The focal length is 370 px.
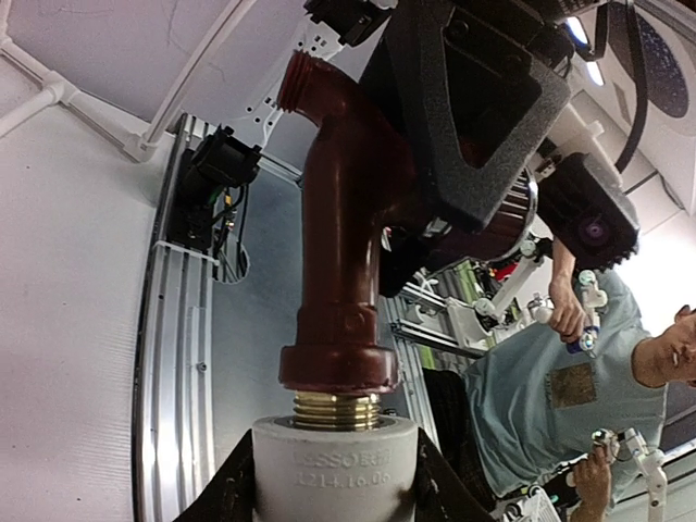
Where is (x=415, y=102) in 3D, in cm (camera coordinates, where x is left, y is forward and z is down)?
(-2.0, 8.8, -3.9)

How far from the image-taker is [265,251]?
0.630m

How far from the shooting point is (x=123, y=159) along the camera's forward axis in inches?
19.88

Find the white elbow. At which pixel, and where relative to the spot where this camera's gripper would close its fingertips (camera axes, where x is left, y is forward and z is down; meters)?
(335, 469), offset (0.001, -0.028, -0.009)

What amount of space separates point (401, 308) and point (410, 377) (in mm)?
178

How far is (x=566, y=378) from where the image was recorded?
787 millimetres

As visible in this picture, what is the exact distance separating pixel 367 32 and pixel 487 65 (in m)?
0.392

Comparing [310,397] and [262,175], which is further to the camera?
[262,175]

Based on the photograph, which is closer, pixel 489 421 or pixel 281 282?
pixel 281 282

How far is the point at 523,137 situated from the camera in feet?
0.311

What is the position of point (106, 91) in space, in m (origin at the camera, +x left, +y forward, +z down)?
(0.418, 0.531, -0.292)

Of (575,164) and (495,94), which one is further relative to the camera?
(575,164)

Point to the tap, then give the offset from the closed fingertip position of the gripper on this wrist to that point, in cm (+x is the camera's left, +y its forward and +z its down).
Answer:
(348,218), offset (-0.2, -1.5, -6.0)

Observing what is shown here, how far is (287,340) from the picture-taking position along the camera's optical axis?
562 millimetres

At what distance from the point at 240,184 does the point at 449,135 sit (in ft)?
1.464

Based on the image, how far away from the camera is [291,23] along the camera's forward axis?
0.519 metres

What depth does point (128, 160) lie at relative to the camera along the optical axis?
20.13 inches

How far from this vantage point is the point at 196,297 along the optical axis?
47.6cm

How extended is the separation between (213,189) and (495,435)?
87.9cm
